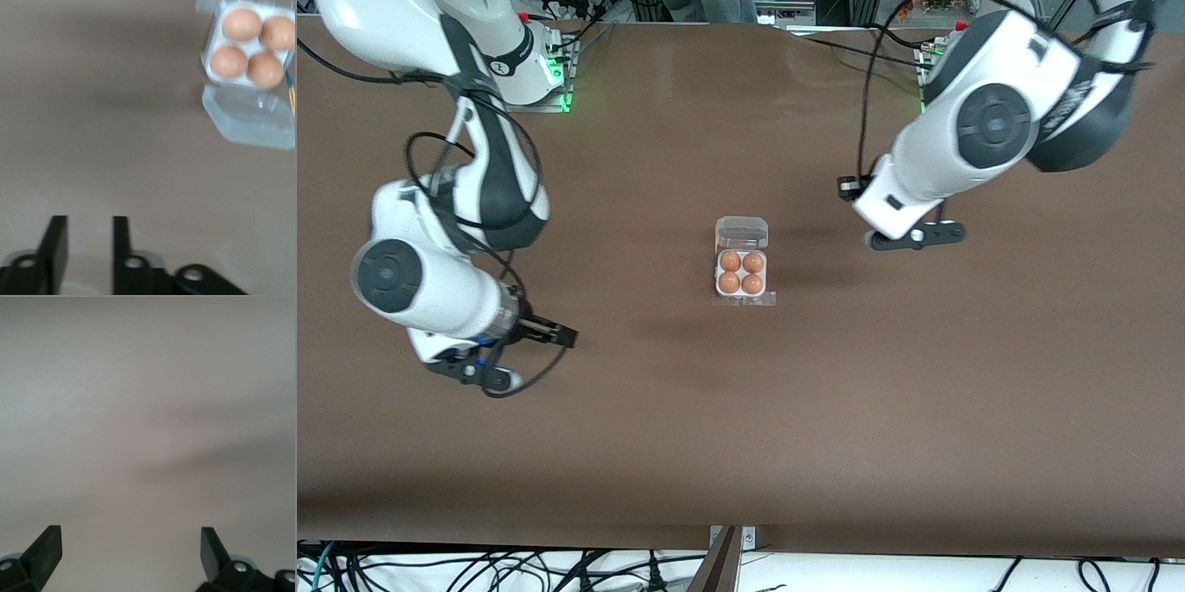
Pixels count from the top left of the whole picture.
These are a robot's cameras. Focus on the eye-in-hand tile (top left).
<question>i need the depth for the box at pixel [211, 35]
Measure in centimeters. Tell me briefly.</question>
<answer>The box at pixel [211, 35] sits 44 cm from the camera.</answer>
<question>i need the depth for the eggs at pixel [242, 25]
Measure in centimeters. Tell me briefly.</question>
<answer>The eggs at pixel [242, 25] sits 39 cm from the camera.</answer>
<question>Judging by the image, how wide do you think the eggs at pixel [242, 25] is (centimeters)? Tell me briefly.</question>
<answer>A gripper closing on the eggs at pixel [242, 25] needs an opening of about 4 cm.</answer>
